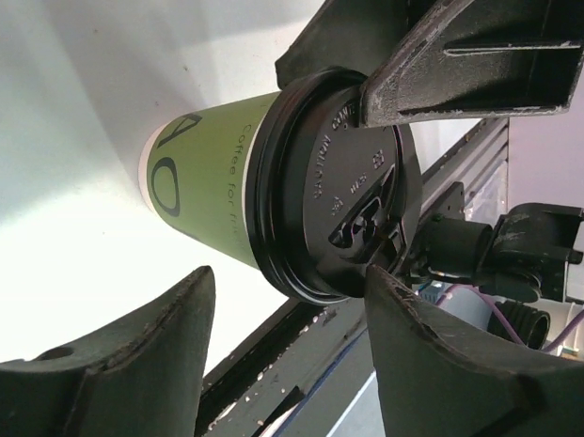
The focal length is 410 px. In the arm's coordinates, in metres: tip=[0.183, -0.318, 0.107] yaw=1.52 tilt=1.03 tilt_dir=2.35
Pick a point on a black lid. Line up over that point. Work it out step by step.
Black lid: pixel (333, 199)
Going straight down, the gripper lands at: (288, 275)
Gap right in the image ≈ 0.003 m
Gap up in the image ≈ 0.029 m
Image right, in the arm's axes = (cos(yaw), sin(yaw)) = (cos(1.52), sin(1.52)) = (0.051, 0.999)
Image up, in the arm's axes = (-sin(yaw), cos(yaw)) = (-0.999, 0.051)
Move = gap right × image right + gap up × image up = 0.003 × (0.051, 0.999) + 0.029 × (-0.999, 0.051) = (-0.029, 0.004) m
Goal = tip + move = (0.183, -0.318) + (-0.029, 0.004) = (0.154, -0.314) m
Distance to move = √((-0.029)² + 0.004²) = 0.029 m
Lined up before the move (within 0.02 m)? 0.029 ≥ 0.02, so no
